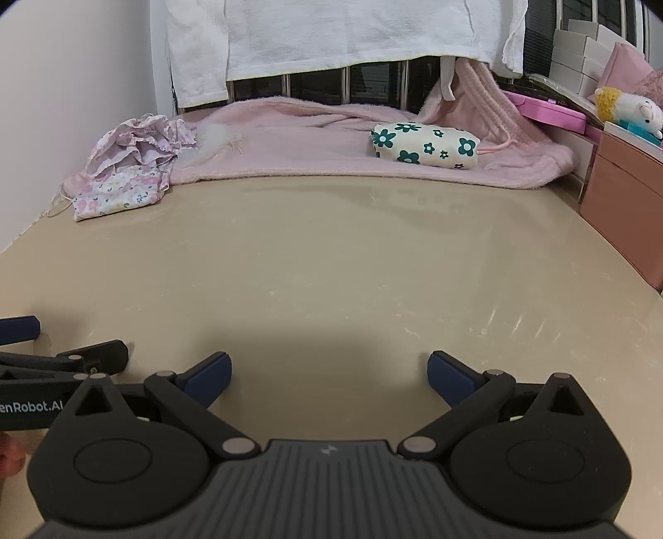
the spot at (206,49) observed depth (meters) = 0.46
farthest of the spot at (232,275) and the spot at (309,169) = spot at (309,169)
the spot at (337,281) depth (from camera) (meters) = 0.22
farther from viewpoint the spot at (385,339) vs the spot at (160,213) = spot at (160,213)
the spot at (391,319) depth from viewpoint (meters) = 0.19
